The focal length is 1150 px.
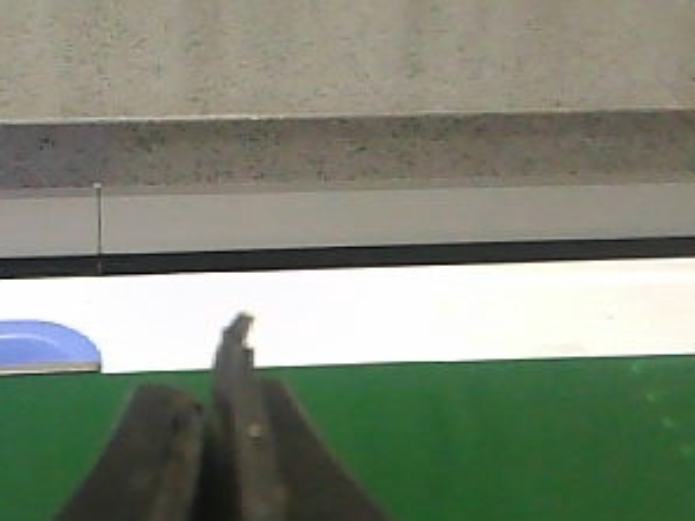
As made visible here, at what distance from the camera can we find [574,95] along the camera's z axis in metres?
0.622

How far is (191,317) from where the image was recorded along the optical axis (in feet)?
1.906

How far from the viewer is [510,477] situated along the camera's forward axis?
399 millimetres

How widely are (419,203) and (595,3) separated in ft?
0.705

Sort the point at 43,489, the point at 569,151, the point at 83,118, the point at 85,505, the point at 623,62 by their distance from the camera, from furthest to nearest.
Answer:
the point at 623,62, the point at 569,151, the point at 83,118, the point at 43,489, the point at 85,505

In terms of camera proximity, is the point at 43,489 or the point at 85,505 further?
the point at 43,489

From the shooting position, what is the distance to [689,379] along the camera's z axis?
0.449 m

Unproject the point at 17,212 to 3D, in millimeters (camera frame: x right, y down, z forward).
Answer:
(-169, -24, 580)

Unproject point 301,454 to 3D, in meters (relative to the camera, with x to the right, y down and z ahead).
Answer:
(-0.004, 0.015, 0.094)

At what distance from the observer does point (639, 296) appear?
0.634 metres

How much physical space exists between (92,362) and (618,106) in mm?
301

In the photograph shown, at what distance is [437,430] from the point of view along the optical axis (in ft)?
1.365

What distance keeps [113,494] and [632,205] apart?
58.8 centimetres

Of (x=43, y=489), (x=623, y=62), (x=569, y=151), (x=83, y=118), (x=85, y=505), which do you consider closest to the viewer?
(x=85, y=505)

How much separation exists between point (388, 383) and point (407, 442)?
0.031 m

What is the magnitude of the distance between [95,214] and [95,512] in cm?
52.1

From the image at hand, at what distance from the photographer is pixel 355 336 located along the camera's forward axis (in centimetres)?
58.1

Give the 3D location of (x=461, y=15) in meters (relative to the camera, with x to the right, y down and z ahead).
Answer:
(0.069, -0.150, 0.715)

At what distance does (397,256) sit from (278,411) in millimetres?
540

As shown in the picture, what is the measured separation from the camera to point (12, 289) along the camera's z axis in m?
0.586

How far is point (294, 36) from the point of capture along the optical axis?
26.31 inches

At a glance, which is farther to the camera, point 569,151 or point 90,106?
point 569,151
